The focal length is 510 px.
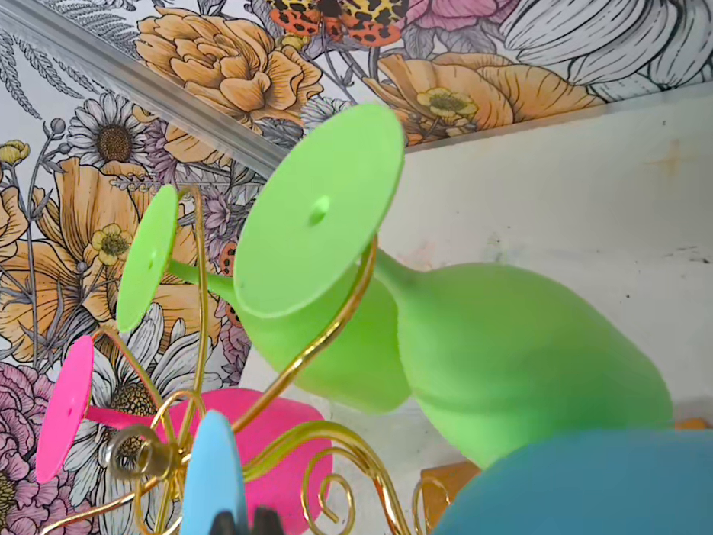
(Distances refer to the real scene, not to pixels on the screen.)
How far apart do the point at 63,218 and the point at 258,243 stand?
0.619 meters

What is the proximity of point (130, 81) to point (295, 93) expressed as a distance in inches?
10.12

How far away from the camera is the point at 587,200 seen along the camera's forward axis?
490 millimetres

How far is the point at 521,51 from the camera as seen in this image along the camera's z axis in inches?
19.31

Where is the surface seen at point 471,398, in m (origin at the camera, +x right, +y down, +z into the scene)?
(0.039, 0.044, 0.201)

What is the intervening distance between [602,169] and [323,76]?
0.305 meters

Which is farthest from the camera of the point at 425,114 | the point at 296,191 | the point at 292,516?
the point at 425,114

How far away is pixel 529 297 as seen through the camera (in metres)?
0.202

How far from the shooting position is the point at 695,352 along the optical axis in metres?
0.400

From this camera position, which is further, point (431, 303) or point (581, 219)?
point (581, 219)

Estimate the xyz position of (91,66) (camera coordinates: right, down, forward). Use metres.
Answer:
(-0.385, -0.273, 0.671)

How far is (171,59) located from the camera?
666mm

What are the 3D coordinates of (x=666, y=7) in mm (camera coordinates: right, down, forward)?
(211, -174, 413)

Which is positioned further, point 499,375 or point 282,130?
point 282,130

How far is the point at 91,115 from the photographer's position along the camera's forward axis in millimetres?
681

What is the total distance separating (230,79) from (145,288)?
0.521 m

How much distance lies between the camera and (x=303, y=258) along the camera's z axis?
0.514 ft

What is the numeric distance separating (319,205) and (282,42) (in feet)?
1.531

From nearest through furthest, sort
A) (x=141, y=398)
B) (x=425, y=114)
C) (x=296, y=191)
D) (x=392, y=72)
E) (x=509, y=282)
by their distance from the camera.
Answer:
(x=296, y=191) < (x=509, y=282) < (x=392, y=72) < (x=425, y=114) < (x=141, y=398)

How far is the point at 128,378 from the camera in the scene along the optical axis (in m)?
0.735

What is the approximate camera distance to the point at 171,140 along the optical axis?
76.2 cm

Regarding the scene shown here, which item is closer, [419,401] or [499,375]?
[499,375]

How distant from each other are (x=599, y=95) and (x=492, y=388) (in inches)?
16.26
